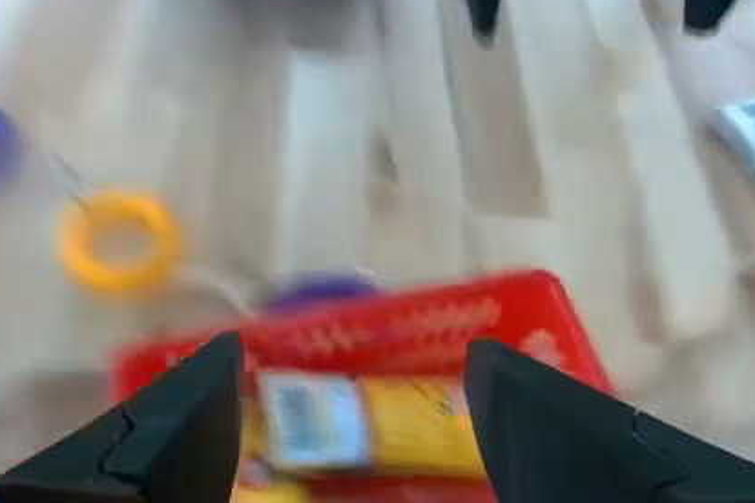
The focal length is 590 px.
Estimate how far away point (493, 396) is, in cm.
9.3
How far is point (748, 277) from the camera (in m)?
0.27
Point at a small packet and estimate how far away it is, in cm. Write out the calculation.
Pixel: (383, 425)
Edges: (371, 467), (373, 378)
Span in pixels = √((373 - 371)² + (467 - 378)²) = 89 px
Actual span ≈ 3.1 cm
Distance = focal length · actual span / span in pixels = 590 · 3.1 / 89 = 20.6 cm
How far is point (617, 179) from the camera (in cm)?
30.1
